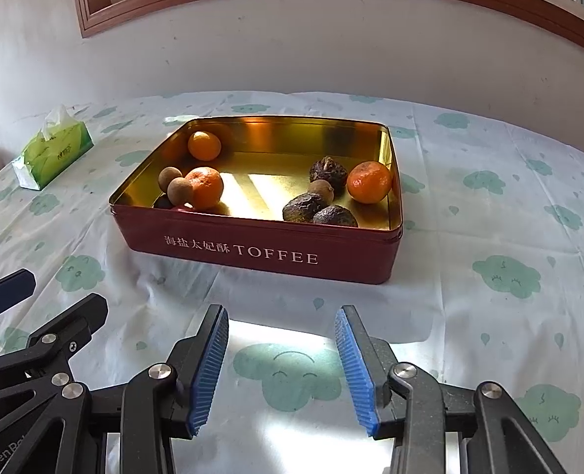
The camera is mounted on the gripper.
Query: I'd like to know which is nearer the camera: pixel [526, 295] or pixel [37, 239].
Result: Pixel [526, 295]
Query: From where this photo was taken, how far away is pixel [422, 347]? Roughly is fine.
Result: 18 cm
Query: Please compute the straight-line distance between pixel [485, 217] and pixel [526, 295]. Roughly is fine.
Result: 10 cm
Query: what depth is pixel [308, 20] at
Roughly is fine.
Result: 52 cm
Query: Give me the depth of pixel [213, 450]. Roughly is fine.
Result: 14 cm
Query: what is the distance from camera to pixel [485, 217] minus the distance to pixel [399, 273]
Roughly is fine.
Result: 4 cm
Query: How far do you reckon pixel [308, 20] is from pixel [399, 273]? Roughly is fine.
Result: 57 cm
